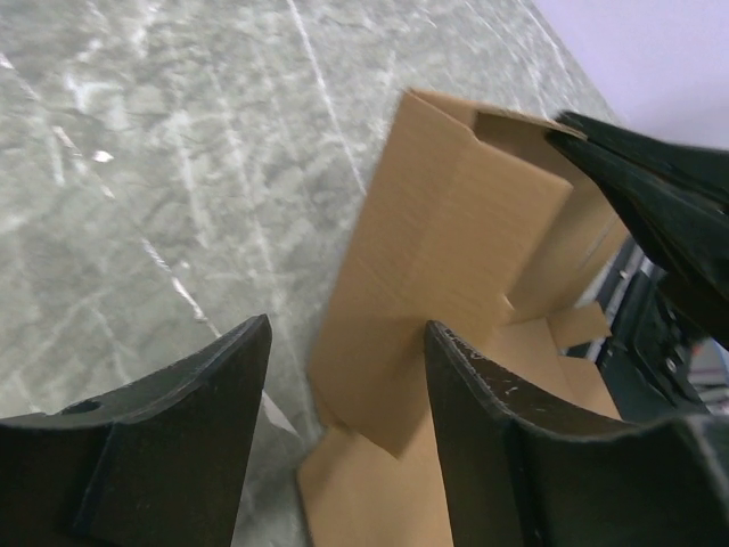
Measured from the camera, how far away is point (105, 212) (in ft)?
0.628

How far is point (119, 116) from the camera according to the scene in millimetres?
211

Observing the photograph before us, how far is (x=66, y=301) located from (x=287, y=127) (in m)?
0.153

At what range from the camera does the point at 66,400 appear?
16.0cm

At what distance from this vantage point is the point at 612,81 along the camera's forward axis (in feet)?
1.940

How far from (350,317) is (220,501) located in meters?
0.083

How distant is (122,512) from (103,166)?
0.177 m

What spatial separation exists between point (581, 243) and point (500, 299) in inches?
6.38

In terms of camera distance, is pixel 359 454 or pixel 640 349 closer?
pixel 359 454

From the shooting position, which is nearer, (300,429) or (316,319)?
(300,429)

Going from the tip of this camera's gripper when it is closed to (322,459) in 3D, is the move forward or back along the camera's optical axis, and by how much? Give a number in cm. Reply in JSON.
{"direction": "forward", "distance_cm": 5.3}

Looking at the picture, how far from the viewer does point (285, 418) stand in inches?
7.86

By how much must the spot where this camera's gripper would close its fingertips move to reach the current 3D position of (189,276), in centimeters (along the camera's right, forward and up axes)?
(-7.2, 5.1, 1.8)

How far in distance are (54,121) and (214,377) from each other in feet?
0.551

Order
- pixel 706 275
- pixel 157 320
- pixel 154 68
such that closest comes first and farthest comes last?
pixel 706 275, pixel 157 320, pixel 154 68

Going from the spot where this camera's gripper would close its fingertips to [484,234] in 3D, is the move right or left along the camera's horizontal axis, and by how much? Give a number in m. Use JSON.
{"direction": "right", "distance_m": 0.043}

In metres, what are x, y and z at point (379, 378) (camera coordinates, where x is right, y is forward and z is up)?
(0.006, 0.168, -0.039)

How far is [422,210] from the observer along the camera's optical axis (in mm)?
142

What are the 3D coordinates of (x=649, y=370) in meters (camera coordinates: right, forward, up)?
(0.237, 0.364, -0.078)

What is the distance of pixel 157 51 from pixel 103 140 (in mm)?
68

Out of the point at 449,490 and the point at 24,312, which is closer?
the point at 449,490

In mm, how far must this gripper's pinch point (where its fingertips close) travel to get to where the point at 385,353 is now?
23

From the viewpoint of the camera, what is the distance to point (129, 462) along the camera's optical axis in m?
0.063

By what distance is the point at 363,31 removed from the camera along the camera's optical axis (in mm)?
345

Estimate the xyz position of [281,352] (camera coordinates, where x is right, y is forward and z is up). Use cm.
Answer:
(-3.8, 21.0, -3.6)

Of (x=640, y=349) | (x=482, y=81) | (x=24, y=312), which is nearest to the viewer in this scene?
(x=24, y=312)

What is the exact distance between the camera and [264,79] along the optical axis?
270mm
